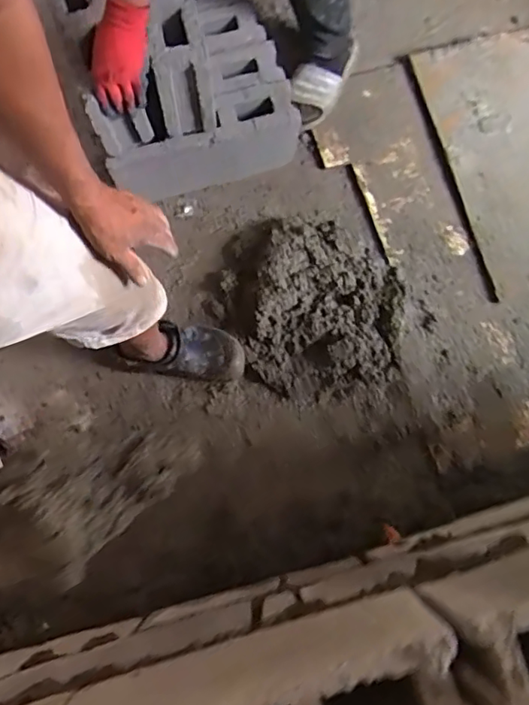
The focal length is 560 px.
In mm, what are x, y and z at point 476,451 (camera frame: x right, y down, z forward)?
(429, 200, 1140)

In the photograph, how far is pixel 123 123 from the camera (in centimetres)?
102.3

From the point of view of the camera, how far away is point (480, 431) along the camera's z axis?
119.0 centimetres

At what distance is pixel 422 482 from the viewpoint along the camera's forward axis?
113.9 centimetres

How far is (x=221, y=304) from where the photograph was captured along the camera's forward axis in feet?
4.014

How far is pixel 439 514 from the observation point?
1092mm

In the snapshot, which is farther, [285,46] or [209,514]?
[285,46]

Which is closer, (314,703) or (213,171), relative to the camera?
(314,703)

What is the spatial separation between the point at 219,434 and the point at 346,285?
0.415 metres

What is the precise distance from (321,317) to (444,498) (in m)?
0.441

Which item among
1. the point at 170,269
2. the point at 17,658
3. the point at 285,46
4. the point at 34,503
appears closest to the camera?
the point at 34,503

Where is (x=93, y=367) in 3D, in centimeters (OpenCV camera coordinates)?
(-36.6, 3.3, 120.3)

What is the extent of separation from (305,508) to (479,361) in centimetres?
49.4

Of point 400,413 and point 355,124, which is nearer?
point 400,413

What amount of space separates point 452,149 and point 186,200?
0.623 m

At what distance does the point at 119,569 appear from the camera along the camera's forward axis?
1.106 m

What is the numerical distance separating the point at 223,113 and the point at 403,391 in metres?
0.685

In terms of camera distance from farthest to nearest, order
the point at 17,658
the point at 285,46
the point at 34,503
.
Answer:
the point at 285,46 → the point at 17,658 → the point at 34,503

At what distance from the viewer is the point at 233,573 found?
3.393 feet

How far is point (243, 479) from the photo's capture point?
1.127m

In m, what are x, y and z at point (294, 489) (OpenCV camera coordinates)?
(0.060, 0.273, 1.118)

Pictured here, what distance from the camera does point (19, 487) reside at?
46.9 cm

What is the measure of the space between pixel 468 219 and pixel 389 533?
721 millimetres
